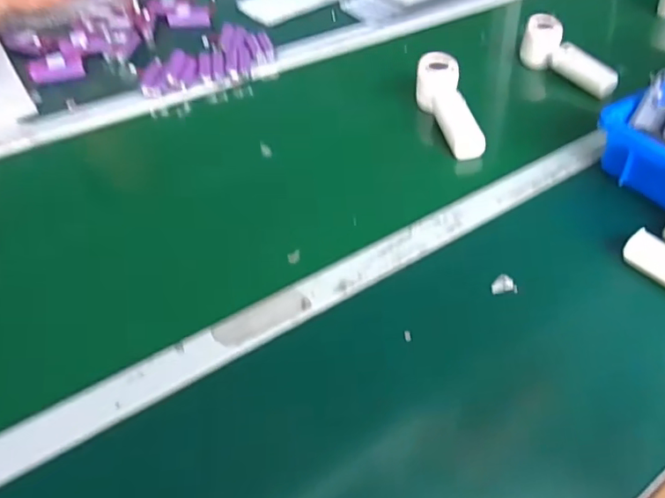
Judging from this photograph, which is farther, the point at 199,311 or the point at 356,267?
the point at 199,311

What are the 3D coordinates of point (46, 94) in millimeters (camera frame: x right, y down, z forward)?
(-390, -217, 860)

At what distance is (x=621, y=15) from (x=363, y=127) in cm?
92.4

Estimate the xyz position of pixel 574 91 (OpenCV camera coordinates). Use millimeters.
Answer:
(377, -247, 809)

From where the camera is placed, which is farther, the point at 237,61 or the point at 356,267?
the point at 237,61

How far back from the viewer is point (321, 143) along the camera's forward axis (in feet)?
3.317

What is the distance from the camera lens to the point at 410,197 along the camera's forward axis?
1.042 m

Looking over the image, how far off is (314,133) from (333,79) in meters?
0.100

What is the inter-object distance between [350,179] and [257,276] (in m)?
0.242

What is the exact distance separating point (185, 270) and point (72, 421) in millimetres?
428

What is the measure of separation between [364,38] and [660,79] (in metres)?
0.500

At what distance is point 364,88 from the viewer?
1009 millimetres

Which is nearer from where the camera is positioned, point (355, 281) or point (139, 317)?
point (355, 281)

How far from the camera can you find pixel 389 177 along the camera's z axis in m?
1.038

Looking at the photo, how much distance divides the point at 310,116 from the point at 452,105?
0.343m

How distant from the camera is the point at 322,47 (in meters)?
0.917

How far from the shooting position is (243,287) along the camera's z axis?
0.968m

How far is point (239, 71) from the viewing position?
850 mm

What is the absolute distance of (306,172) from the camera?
3.308 feet

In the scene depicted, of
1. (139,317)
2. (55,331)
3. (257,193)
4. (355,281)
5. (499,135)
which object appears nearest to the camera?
(355,281)

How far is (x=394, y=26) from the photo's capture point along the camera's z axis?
3.108ft

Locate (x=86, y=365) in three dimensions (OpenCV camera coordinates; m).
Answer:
(-0.308, 0.150, 0.782)

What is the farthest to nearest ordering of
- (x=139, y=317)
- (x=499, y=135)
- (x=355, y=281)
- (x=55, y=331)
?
(x=499, y=135)
(x=139, y=317)
(x=55, y=331)
(x=355, y=281)
